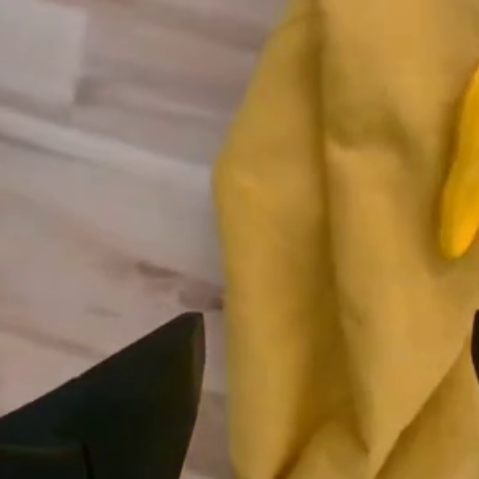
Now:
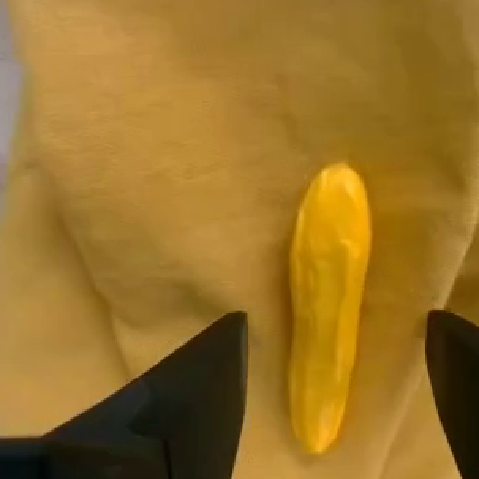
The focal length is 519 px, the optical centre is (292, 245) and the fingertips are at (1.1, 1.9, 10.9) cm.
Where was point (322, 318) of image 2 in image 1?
out of view
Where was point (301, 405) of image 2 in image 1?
[450, 214]
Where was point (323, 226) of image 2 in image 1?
out of view
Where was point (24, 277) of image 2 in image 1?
[272, 99]
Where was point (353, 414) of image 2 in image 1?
out of view
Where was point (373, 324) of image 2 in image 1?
out of view
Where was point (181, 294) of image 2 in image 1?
[385, 120]
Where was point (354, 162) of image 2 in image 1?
out of view
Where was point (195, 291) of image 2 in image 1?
[396, 118]
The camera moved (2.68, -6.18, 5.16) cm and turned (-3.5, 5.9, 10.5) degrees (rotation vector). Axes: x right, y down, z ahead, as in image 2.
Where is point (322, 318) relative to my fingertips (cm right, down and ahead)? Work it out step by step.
Same point in image 1: out of view, so can't triangulate
Estimated depth ≈ 10.7 cm
Right of the camera = (x - centre x) · depth / focal length = (322 - 292) · 10.7 / 519 = 0.6 cm
Down from the camera = (y - centre y) · depth / focal length = (318 - 245) · 10.7 / 519 = 1.5 cm
Offset = (right, down, depth) - fingertips = (0.6, 1.5, 10.7) - (1.1, 1.9, 10.9) = (-0.5, -0.4, -0.2) cm
Would closing now pinch that exact spot? yes
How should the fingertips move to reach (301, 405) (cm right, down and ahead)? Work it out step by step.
Same point in image 1: (450, 214)
Lens distortion: small
Corrected for the turn = (450, 214) rotated by (3.5, -5.9, -10.5) degrees = (383, 160)
Shift in y = 160 - 405 = -245 px
Pixels from centre = 160 - 245 = -85 px
Depth = (focal length · move down - pixels from centre · move ahead) / shift = (519 · (-6.18) - (-85) · 5.16) / (-245) = (-3207.42 - (-438.6)) / (-245) = -2768.82 / (-245) = 11.3 cm
Right of the camera = (x - centre x) · depth / focal length = (301 - 292) · 11.3 / 519 = 0.2 cm
Down from the camera = (y - centre y) · depth / focal length = (405 - 245) · 11.3 / 519 = 3.5 cm
Offset = (right, down, depth) - fingertips = (0.2, 3.5, 11.3) - (1.1, 1.9, 10.9) = (-0.9, 1.6, 0.4) cm
Would closing now pinch that exact spot? maybe
